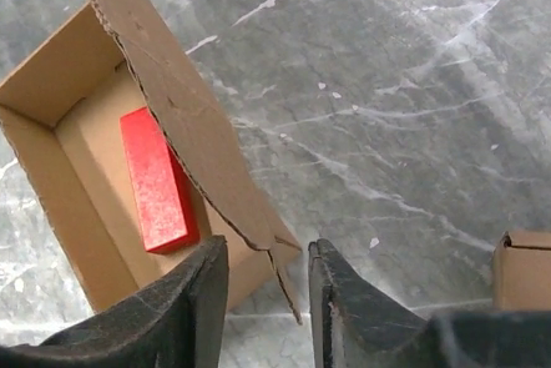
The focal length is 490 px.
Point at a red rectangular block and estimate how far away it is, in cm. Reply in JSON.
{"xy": [168, 225], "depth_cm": 26.8}
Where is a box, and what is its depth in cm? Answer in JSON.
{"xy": [51, 97], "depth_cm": 30.9}
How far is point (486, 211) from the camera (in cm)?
23.5
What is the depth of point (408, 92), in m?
0.261
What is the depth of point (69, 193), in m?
0.290
